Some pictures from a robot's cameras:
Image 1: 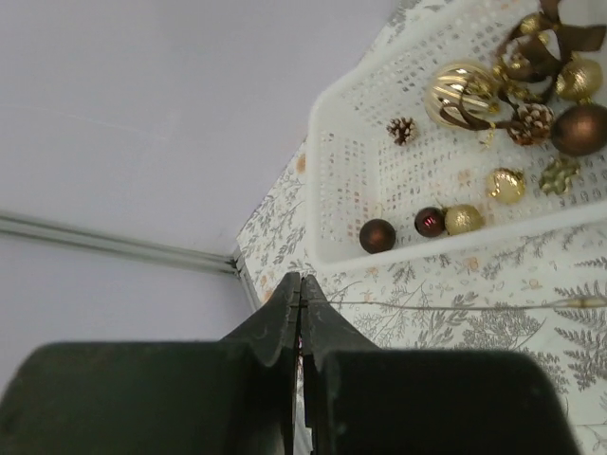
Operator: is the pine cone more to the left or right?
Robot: right
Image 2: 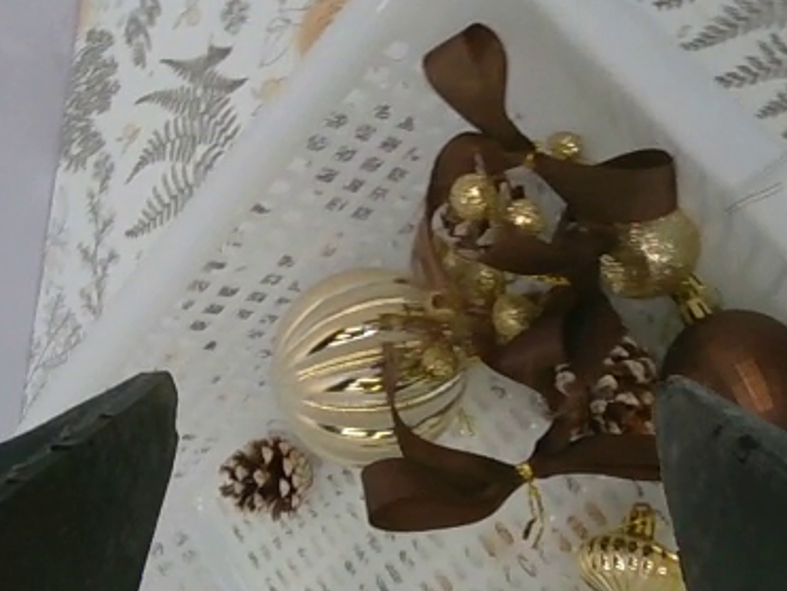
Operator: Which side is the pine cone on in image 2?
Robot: left
